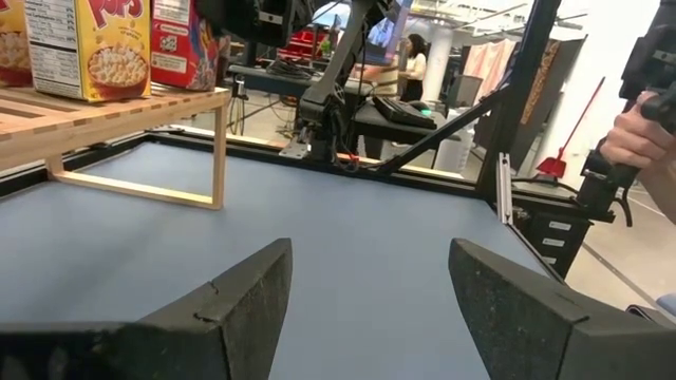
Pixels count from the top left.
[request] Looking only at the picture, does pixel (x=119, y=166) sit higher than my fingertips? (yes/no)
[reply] Yes.
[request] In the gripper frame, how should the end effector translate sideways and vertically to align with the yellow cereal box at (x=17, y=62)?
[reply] 25.3 centimeters to the left, 6.1 centimeters up.
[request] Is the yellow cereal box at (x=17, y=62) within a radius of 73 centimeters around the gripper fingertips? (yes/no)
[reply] Yes.
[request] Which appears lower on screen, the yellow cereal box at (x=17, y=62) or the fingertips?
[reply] The fingertips.
